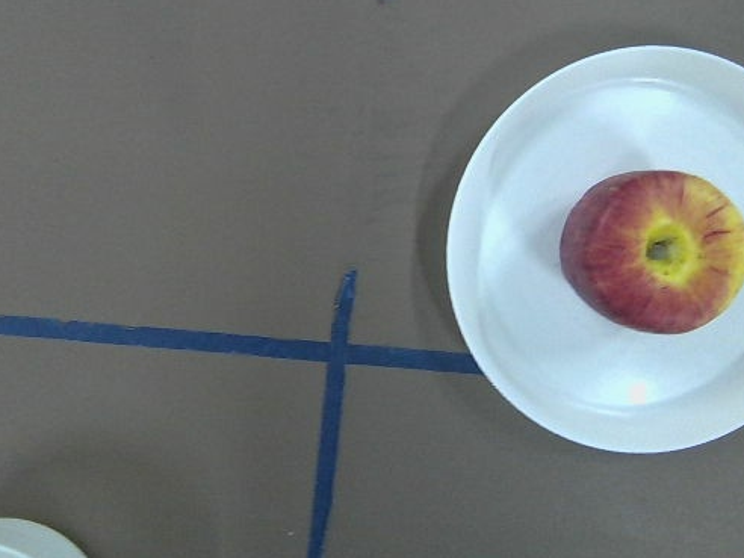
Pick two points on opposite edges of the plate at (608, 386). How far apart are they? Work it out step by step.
True size ~ 18.7 cm
Edge pixels: (630, 47), (630, 451)
Apparent size = 451 - 47 = 404 px
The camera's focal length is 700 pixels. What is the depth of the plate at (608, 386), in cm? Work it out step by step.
Distance from the camera = focal length * true size / apparent size = 700 * 18.7 / 404 = 32.4 cm
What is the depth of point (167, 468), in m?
0.340
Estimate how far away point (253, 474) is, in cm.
33.9
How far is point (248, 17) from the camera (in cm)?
33.4
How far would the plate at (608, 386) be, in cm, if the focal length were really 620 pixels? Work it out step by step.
Distance from the camera = focal length * true size / apparent size = 620 * 18.7 / 404 = 28.7 cm
